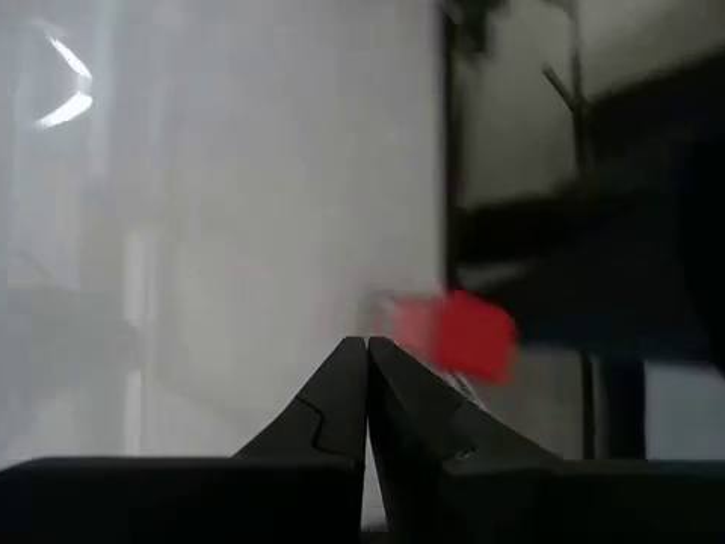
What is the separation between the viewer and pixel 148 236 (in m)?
0.28

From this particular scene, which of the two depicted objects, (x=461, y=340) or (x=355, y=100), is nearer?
(x=461, y=340)

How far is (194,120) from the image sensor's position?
0.30 metres

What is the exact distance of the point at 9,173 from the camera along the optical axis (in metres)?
0.24

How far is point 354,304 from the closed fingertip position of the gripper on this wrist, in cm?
25.3

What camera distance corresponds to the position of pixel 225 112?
314 mm

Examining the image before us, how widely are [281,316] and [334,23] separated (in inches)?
8.76

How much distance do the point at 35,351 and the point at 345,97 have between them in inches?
10.47

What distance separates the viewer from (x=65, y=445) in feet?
0.82

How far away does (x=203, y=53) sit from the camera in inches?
12.09

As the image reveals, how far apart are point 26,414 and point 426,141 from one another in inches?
13.42

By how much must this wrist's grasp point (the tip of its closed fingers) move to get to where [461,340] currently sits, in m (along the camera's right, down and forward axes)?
(0.059, 0.023, 0.198)

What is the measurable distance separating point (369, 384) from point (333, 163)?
0.29m

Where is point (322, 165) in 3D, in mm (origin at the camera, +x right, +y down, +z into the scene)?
(-30, -77, 354)

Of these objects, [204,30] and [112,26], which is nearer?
[112,26]

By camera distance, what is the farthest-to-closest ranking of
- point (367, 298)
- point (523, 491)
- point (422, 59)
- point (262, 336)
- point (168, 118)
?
point (422, 59)
point (367, 298)
point (262, 336)
point (168, 118)
point (523, 491)

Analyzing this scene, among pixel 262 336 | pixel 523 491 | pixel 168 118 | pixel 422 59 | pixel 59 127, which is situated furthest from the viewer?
pixel 422 59

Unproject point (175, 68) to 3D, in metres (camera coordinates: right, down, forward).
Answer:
(-0.117, -0.127, 0.296)

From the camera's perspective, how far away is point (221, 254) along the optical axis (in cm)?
30.7

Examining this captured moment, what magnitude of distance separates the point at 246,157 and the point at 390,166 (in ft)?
0.40

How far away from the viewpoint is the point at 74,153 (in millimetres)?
261

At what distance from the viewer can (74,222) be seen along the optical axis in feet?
0.85

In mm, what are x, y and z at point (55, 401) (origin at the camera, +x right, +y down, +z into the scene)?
(-166, 70, 250)

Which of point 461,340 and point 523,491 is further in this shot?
point 461,340

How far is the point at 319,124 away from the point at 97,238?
17.2 cm

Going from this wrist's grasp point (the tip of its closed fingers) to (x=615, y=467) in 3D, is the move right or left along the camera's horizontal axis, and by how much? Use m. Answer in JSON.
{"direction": "right", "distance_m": 0.016}

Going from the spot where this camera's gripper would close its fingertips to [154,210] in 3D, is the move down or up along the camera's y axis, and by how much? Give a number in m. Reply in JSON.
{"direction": "up", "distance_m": 0.057}
